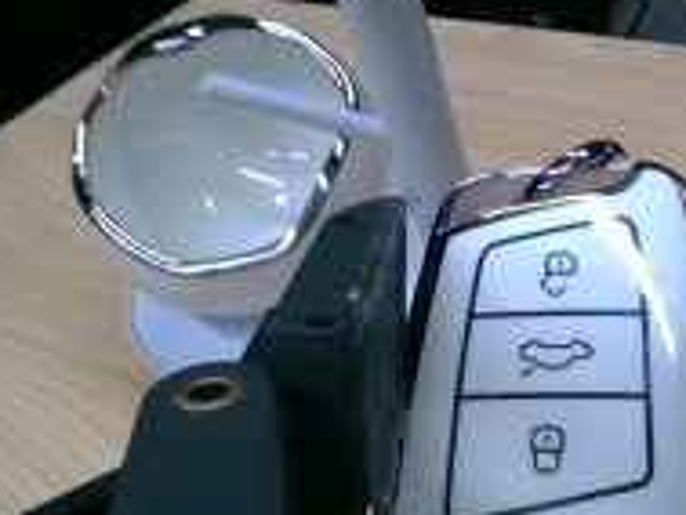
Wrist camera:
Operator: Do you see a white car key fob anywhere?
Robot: yes
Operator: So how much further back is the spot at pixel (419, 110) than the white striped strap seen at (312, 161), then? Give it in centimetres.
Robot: not found
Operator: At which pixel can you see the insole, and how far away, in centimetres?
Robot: insole not found
